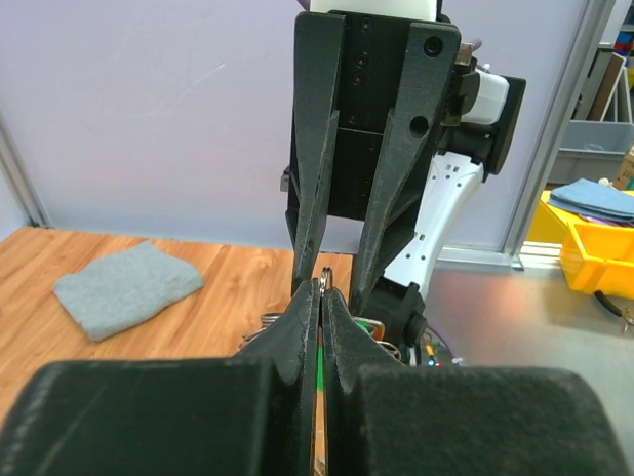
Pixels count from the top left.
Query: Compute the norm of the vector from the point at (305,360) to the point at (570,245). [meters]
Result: 0.790 m.
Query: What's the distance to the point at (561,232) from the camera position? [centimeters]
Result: 107.7 cm.
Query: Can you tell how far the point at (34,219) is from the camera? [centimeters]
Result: 88.7 cm.
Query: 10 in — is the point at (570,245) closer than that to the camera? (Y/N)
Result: N.
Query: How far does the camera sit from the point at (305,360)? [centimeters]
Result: 7.9 cm.
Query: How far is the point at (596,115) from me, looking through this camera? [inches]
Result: 118.7 in.
